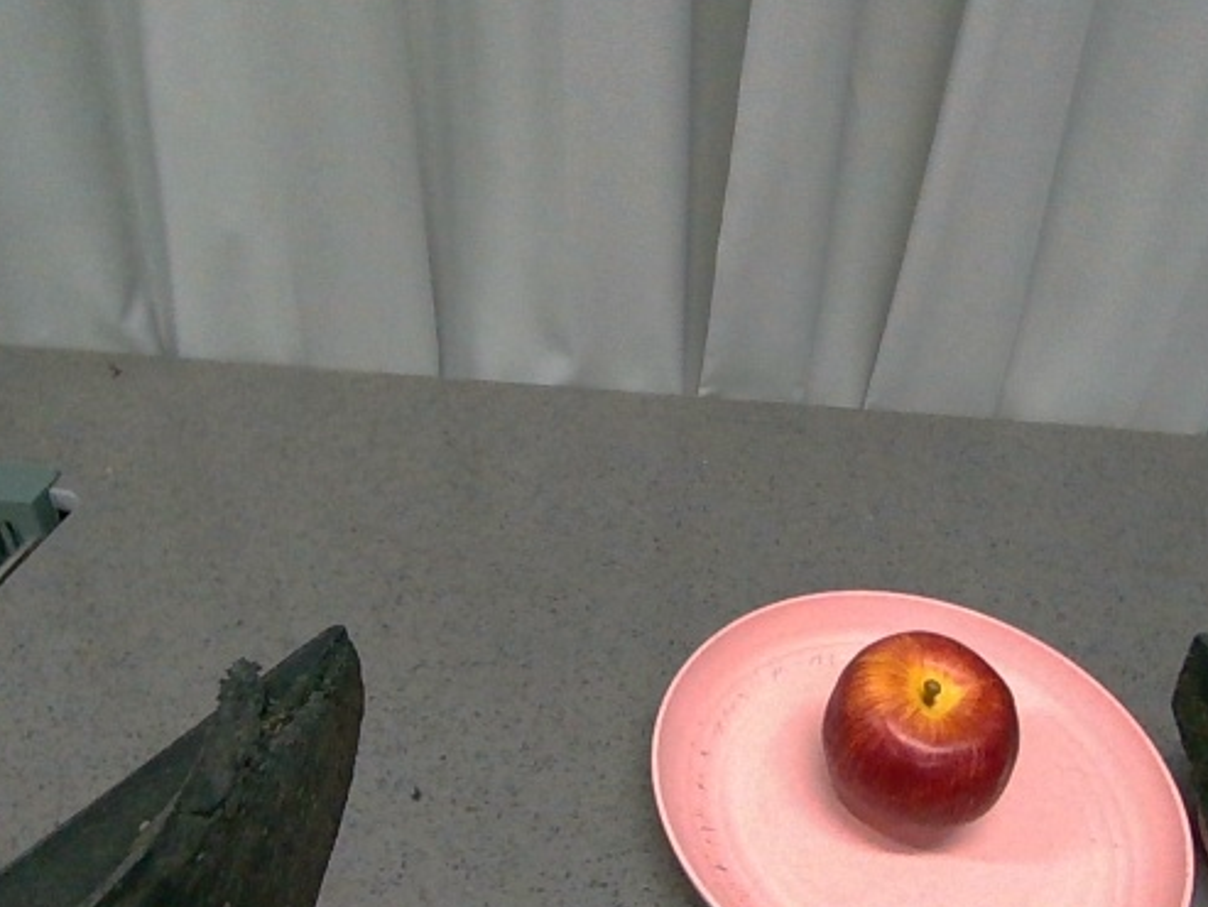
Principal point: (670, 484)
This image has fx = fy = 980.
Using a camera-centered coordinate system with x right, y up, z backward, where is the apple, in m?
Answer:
[0.098, -0.090, -0.384]
